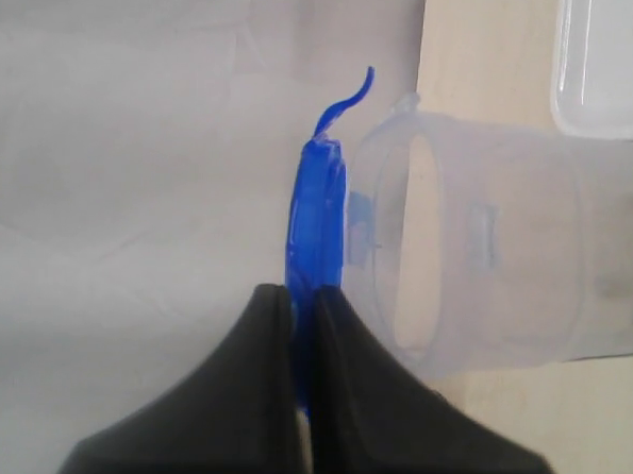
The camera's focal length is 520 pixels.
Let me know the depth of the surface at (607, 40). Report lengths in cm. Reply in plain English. The surface at (607, 40) is at a depth of 29.1 centimetres.
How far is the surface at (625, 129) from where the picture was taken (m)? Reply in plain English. The distance between the lens and the surface at (625, 129) is 0.281 metres.
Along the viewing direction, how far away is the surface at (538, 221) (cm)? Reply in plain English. The depth of the surface at (538, 221) is 13.3 centimetres.
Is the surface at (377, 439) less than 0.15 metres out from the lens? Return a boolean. true
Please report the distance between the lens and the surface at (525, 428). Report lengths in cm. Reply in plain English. Along the camera's viewing axis, the surface at (525, 428) is 37.0 centimetres out.
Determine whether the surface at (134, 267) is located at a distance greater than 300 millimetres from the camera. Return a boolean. true
